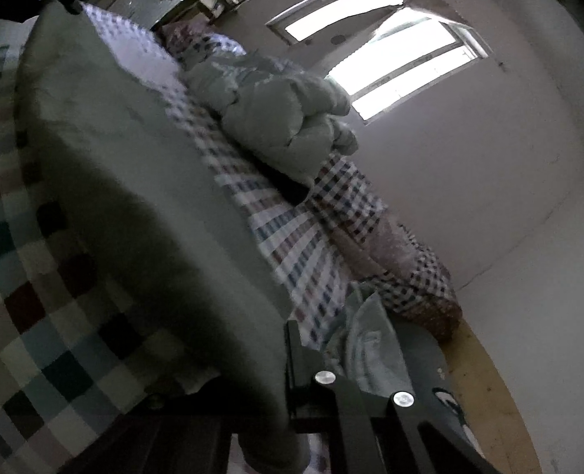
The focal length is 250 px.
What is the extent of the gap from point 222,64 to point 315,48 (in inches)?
28.66

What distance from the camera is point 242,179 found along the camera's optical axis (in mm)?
522

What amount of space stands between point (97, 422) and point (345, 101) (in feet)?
3.17

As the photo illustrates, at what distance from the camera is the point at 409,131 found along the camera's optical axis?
1238 millimetres

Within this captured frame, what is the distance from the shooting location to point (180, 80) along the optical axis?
608 mm

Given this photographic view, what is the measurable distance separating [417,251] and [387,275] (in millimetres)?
208

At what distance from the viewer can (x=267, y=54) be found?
1.26 meters

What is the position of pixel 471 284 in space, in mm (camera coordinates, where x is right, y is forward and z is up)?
(1170, 1324, -272)

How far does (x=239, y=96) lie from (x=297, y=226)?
388mm

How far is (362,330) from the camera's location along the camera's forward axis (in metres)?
0.42

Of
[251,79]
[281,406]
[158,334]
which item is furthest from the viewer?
[251,79]

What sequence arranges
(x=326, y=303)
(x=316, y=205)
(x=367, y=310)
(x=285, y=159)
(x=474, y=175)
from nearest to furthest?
(x=367, y=310) → (x=326, y=303) → (x=285, y=159) → (x=316, y=205) → (x=474, y=175)

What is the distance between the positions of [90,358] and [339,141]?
0.97m

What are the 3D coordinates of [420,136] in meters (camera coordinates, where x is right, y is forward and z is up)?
(0.730, 1.231, 0.585)

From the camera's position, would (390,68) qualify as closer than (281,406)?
No

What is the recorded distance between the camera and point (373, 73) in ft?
4.22

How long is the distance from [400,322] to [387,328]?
576 mm

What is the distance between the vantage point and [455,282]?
1.36 m

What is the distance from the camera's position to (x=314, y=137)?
63.6 centimetres

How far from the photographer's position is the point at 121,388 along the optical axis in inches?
4.25

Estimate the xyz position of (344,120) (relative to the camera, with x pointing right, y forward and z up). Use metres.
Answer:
(0.294, 1.294, 0.653)

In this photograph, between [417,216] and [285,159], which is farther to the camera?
[417,216]
